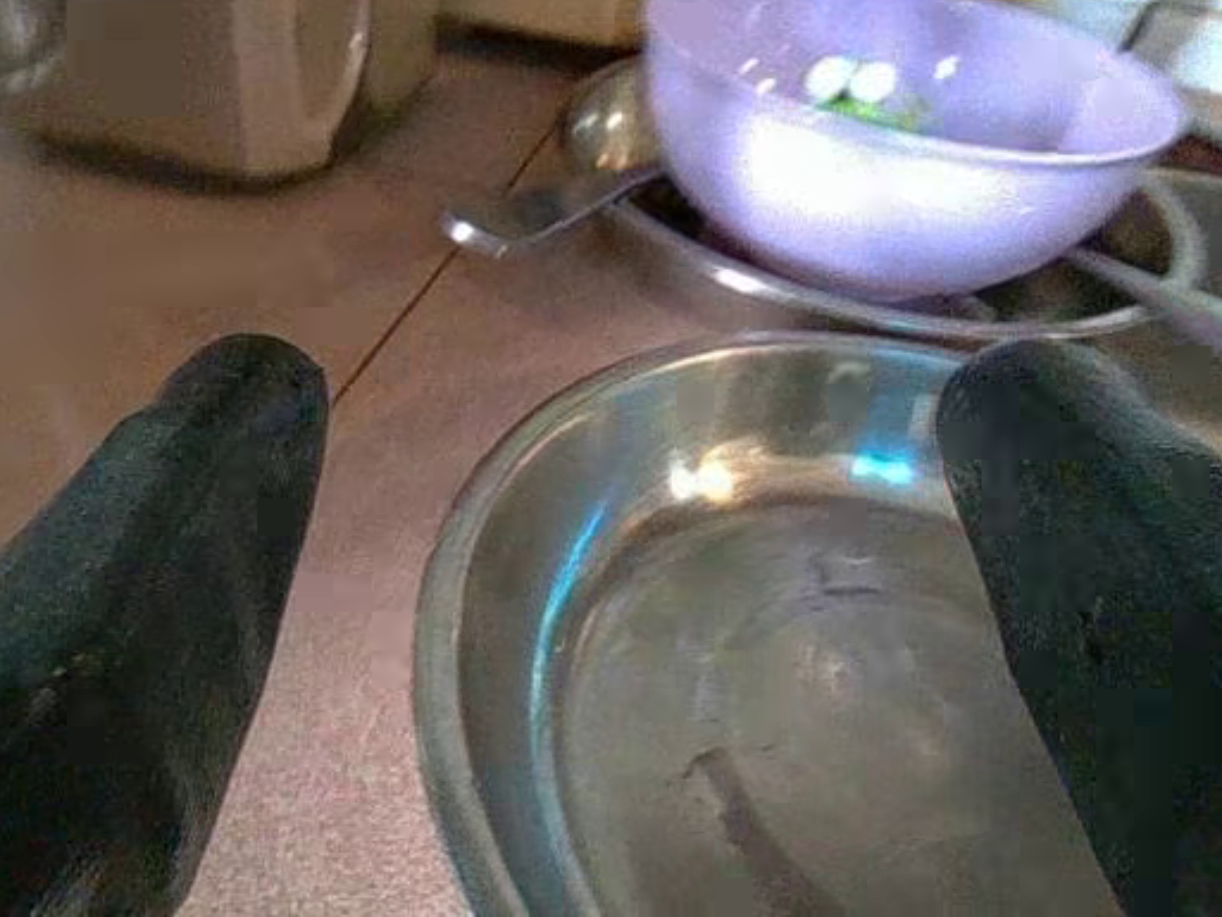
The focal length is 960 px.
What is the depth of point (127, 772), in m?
0.06
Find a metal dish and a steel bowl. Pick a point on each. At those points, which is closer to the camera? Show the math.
Metal dish: at (713, 684), depth: about 16.6 cm
Steel bowl: at (1046, 129), depth: about 28.1 cm
Depths: 16.6 < 28.1
Closer: metal dish
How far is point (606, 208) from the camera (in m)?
0.24
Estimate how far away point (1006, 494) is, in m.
0.09
